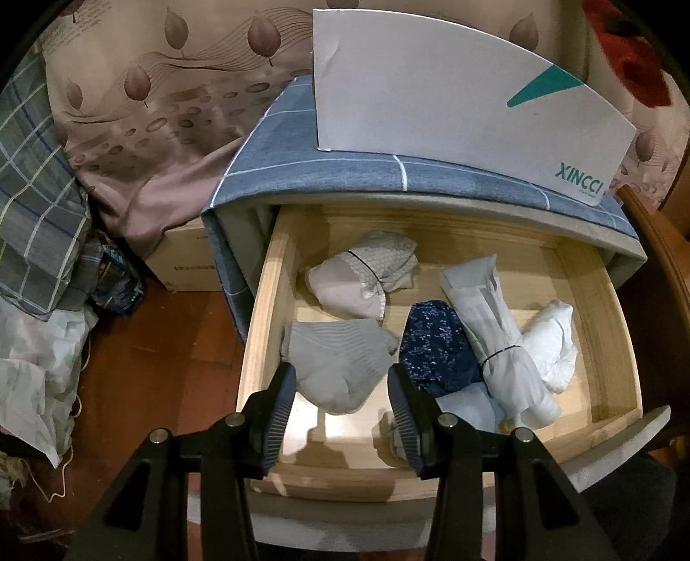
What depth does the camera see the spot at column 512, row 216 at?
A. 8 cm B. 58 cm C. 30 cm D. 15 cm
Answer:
D
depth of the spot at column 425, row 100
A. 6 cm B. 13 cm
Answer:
B
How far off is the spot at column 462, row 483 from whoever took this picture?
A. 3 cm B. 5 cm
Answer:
B
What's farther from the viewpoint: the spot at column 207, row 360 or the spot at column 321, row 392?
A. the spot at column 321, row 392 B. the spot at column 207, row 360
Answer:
B
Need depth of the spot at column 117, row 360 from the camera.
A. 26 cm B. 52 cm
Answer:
B
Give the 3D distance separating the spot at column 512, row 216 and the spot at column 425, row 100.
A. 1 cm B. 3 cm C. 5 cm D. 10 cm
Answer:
D
